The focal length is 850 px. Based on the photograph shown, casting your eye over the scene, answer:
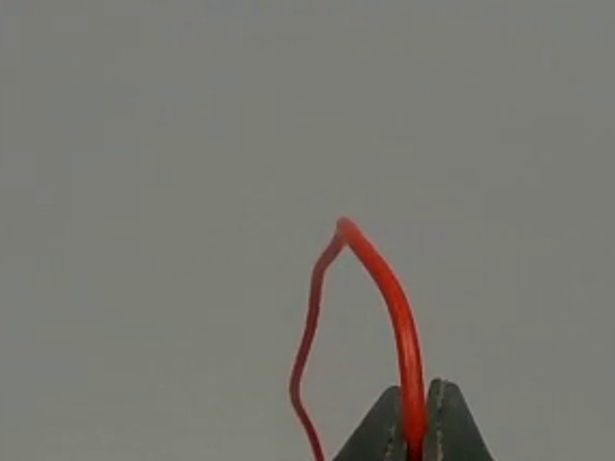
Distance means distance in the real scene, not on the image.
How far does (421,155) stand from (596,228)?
69 millimetres

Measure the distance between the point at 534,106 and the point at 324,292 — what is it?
0.334 ft

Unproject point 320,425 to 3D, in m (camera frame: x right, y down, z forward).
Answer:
(0.005, 0.075, 0.323)

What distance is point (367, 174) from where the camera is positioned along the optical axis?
12.12 inches

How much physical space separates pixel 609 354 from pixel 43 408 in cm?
21.2

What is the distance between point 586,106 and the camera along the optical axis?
0.295m

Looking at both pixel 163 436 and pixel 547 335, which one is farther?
pixel 163 436

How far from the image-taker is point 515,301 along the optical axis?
30.4cm

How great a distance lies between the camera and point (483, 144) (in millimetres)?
301

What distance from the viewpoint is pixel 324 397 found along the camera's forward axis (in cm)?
32.1

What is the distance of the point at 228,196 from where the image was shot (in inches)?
12.39

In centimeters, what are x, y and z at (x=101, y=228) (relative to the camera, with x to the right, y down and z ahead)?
(-7.2, 0.0, 32.1)

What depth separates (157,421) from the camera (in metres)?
0.327

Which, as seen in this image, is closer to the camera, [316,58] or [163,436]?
[316,58]

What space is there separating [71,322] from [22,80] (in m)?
0.087

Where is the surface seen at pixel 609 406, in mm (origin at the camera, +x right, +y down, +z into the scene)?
(114, 66, 304)

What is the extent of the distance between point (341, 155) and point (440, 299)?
2.48 inches

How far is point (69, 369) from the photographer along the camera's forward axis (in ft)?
1.071

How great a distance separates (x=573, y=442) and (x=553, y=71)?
139 millimetres

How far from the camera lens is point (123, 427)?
329 mm

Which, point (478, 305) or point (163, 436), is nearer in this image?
point (478, 305)
